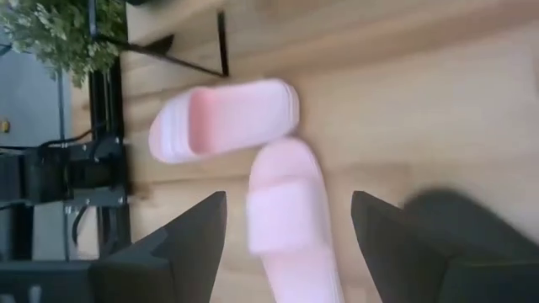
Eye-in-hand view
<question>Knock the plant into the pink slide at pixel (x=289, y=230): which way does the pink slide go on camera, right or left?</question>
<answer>right</answer>
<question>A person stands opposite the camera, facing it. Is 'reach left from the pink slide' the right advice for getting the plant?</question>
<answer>no</answer>
